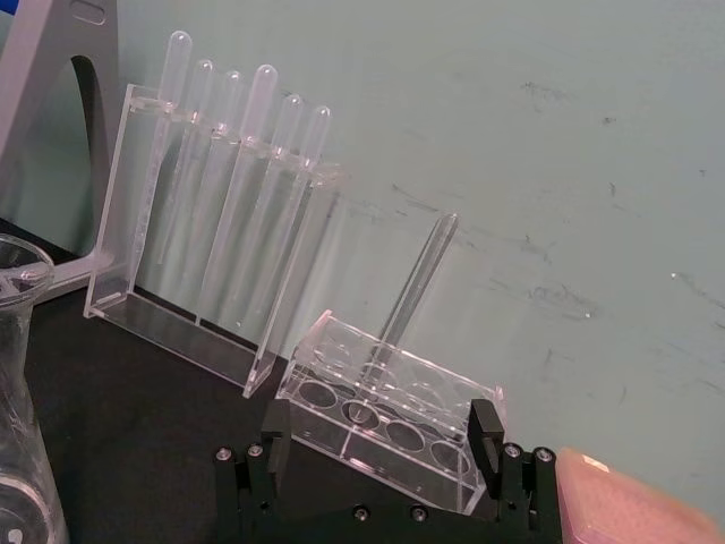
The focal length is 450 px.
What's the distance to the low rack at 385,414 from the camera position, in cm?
approx. 36.4 cm

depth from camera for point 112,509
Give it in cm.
approx. 23.4 cm

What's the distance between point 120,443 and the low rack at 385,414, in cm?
approx. 19.2 cm

